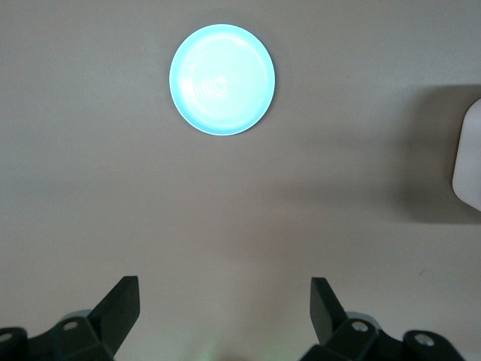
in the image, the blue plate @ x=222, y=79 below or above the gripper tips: Above
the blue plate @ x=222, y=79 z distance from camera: 21 inches
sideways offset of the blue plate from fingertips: Left: 1 inch
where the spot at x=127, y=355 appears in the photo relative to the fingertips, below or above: Below
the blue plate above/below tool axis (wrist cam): Up: 9 inches
